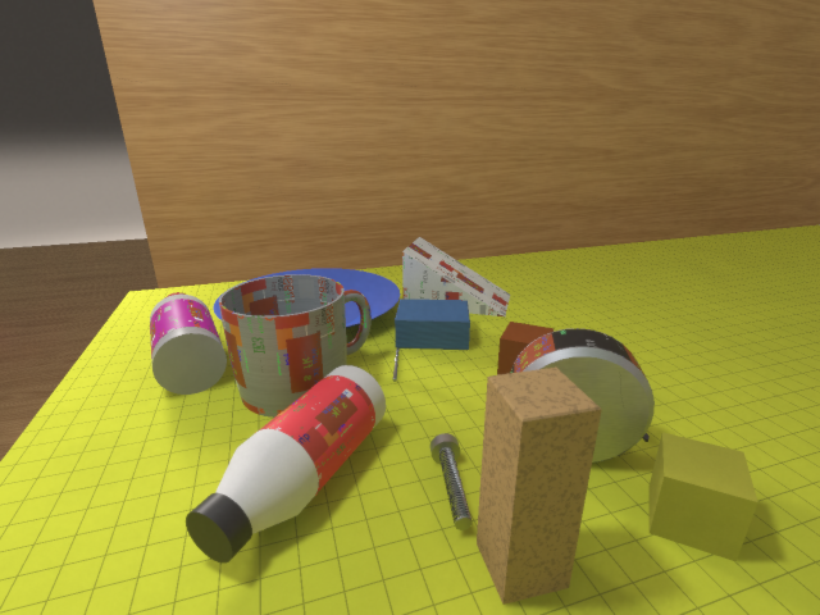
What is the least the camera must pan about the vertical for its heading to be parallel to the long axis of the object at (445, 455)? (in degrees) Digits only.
5
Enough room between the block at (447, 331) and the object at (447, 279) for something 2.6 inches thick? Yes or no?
no
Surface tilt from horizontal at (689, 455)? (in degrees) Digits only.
0
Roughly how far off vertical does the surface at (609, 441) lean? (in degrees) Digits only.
0
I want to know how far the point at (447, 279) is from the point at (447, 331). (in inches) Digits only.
4.1
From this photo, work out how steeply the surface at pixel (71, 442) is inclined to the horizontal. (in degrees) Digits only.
0
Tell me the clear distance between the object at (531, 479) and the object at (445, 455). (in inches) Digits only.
0.2
